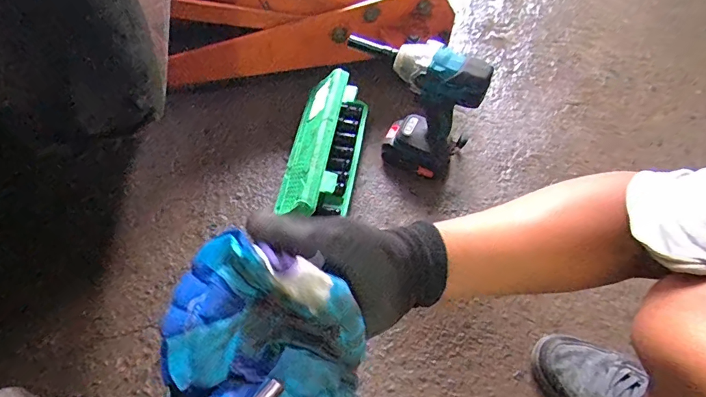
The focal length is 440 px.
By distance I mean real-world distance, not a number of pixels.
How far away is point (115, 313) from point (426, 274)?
1.795 feet

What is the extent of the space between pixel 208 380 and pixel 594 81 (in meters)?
0.914

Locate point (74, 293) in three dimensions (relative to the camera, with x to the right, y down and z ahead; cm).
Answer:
(-41.5, 14.1, 65.5)

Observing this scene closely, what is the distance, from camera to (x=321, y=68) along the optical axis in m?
0.817

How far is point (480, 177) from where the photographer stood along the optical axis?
2.490 ft

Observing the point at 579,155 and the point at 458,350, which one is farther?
the point at 579,155

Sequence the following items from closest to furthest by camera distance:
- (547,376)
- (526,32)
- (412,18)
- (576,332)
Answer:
(547,376), (576,332), (412,18), (526,32)

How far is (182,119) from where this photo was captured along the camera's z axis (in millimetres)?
806

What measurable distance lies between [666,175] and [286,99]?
63.2 centimetres

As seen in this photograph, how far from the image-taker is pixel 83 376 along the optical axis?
60.5 centimetres

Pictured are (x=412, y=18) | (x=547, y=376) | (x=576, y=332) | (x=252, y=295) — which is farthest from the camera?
(x=412, y=18)

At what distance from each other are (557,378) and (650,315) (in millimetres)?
346

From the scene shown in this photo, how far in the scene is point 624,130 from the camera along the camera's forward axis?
0.812 metres

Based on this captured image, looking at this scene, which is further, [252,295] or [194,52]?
[194,52]

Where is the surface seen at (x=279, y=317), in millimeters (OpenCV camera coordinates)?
(-45, 72, 267)

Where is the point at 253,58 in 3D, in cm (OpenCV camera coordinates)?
(-18.6, -26.1, 82.1)

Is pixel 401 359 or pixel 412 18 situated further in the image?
pixel 412 18

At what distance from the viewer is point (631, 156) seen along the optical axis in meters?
0.789

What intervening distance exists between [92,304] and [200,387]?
1.683 feet

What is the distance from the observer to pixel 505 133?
809 millimetres

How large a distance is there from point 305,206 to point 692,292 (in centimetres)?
45.5

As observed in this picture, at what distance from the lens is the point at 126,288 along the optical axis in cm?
67.2

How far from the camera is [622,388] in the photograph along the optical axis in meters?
0.542
